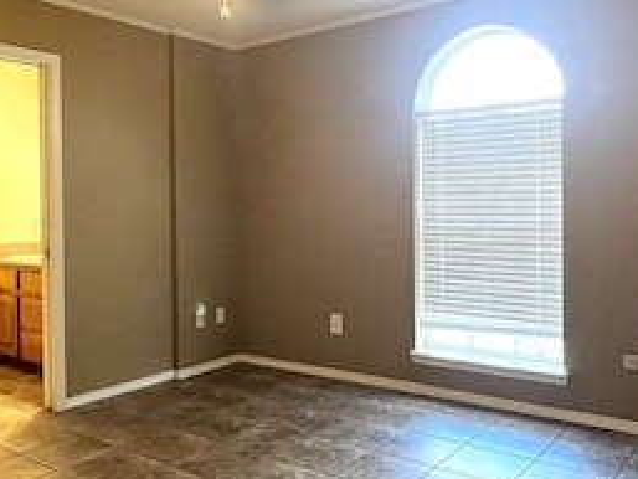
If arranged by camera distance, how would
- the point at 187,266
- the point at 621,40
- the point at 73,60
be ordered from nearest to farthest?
the point at 621,40
the point at 73,60
the point at 187,266

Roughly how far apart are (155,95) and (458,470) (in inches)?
124

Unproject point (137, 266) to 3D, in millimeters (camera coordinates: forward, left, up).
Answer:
(4348, 1279, -182)

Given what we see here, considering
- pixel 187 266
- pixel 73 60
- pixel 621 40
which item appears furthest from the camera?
pixel 187 266

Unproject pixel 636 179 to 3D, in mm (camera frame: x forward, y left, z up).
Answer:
(3297, -1691, 325)

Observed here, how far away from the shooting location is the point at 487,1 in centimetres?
372

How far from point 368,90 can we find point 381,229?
963mm

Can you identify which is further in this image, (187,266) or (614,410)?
(187,266)

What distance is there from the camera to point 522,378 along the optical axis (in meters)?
3.69

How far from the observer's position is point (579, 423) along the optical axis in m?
3.51

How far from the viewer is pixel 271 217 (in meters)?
4.85

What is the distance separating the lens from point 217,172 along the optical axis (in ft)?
16.1

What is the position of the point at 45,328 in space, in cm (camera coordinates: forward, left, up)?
(388, 171, -55)

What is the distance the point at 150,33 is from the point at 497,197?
105 inches

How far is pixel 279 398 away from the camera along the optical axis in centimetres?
409

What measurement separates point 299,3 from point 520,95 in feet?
4.96

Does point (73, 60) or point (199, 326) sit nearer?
point (73, 60)

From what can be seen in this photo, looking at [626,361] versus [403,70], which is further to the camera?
[403,70]

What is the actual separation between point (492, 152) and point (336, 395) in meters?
1.87

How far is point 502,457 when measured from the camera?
10.1ft

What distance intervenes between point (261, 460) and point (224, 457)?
0.19 m

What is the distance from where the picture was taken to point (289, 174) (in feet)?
15.5

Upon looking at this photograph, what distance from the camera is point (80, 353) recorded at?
4.00 meters
